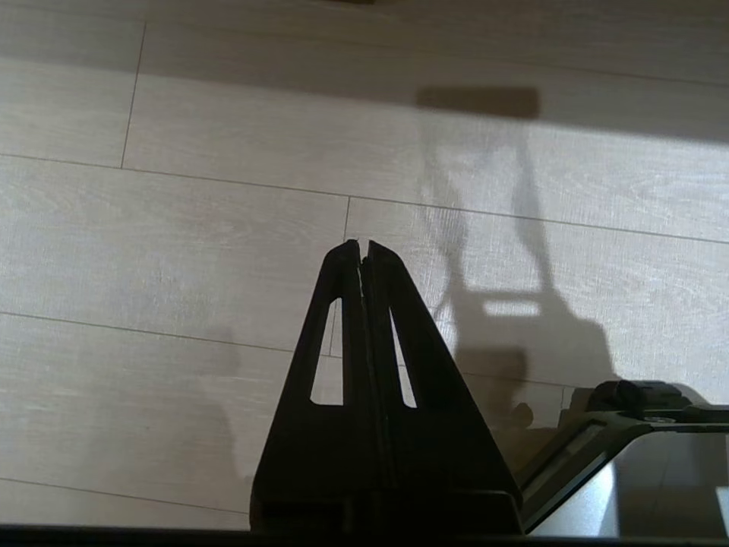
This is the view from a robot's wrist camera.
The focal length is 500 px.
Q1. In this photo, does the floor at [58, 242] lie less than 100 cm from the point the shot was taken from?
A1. Yep

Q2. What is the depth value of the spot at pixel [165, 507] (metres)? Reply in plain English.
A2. From the lens, the spot at pixel [165, 507] is about 0.567 m away.

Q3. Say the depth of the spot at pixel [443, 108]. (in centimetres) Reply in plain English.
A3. From the lens, the spot at pixel [443, 108] is about 63.0 cm away.

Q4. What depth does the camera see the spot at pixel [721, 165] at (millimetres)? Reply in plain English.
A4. Relative to the camera, the spot at pixel [721, 165] sits at a depth of 649 mm.

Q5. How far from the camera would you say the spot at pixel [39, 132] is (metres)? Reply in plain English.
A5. Seen from the camera, the spot at pixel [39, 132] lies at a depth of 0.590 m.

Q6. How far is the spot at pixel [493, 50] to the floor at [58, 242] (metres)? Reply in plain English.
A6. The actual distance between the spot at pixel [493, 50] and the floor at [58, 242] is close to 0.595 m.

